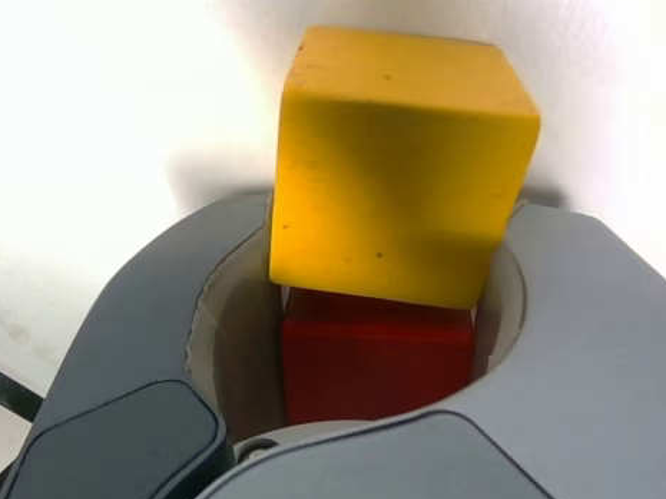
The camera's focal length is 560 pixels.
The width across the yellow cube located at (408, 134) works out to 4.0 cm.
